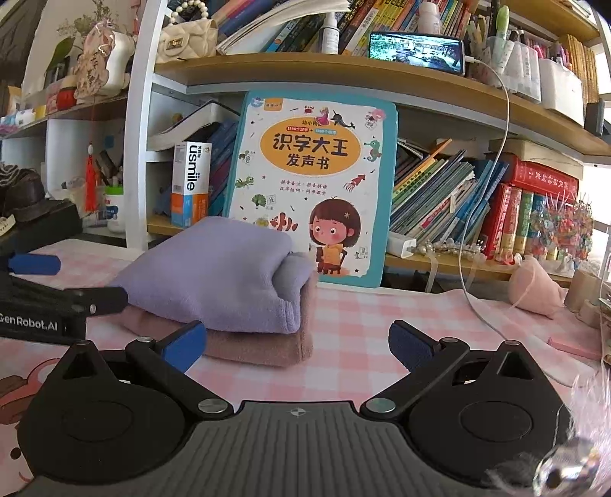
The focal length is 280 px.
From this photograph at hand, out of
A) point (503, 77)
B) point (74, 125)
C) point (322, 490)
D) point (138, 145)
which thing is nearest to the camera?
point (322, 490)

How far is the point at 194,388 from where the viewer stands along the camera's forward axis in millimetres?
63

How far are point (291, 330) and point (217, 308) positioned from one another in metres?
0.057

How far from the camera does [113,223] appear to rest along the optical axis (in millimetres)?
508

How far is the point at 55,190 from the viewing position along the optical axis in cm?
54.4

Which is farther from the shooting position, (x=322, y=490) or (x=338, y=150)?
(x=338, y=150)

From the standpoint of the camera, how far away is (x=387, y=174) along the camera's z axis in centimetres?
38.0

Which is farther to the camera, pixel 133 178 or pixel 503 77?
pixel 133 178

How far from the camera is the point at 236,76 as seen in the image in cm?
42.3

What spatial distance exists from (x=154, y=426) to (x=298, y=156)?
1.283 feet

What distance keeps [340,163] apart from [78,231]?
571 millimetres

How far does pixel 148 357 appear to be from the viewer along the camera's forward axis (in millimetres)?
74

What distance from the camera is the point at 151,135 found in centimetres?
44.4

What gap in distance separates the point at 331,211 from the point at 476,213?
0.875 ft

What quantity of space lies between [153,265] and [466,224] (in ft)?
1.524

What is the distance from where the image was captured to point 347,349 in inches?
9.78

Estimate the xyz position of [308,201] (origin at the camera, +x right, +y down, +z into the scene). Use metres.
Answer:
(0.017, -0.075, 0.394)

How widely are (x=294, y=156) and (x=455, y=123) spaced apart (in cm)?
35.1

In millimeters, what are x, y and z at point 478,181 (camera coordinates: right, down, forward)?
(315, -128, 412)

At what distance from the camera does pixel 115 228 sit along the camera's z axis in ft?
1.679

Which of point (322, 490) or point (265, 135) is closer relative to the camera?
point (322, 490)

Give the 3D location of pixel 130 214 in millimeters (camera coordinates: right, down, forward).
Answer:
(-289, -72, 433)

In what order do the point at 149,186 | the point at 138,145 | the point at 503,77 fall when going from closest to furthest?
the point at 503,77
the point at 138,145
the point at 149,186
